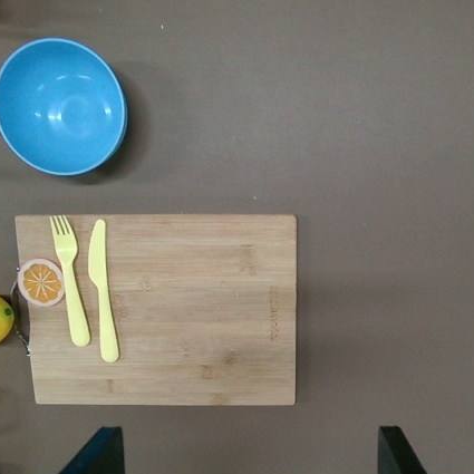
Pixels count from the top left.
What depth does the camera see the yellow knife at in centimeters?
50.8 centimetres.
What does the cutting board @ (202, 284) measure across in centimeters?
32.5 centimetres.
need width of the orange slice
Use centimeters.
5.5 centimetres.
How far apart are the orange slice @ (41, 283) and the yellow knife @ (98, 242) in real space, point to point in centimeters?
8.7 centimetres.
